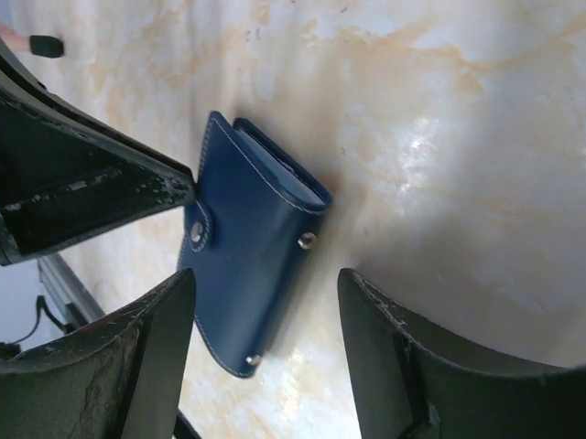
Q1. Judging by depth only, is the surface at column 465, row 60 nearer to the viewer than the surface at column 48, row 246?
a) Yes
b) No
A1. a

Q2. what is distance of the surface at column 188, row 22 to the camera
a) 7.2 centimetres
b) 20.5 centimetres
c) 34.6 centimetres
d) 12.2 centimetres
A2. b

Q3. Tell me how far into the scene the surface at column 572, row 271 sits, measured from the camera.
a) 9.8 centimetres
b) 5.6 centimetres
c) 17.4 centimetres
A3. a

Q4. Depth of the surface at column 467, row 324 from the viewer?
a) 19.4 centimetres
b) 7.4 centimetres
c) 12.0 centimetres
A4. c

